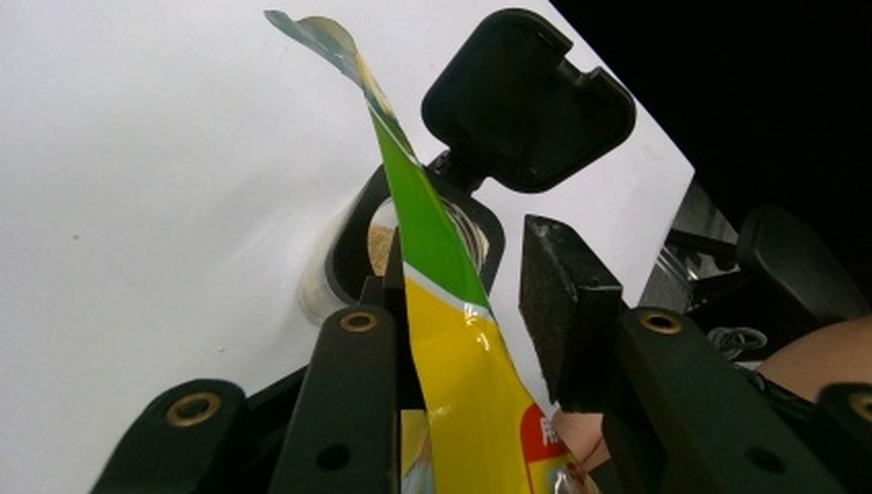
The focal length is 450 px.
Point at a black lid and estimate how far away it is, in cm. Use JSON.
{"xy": [527, 118], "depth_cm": 18.4}
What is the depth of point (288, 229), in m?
0.258
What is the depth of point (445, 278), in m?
0.091
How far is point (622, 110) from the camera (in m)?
0.168
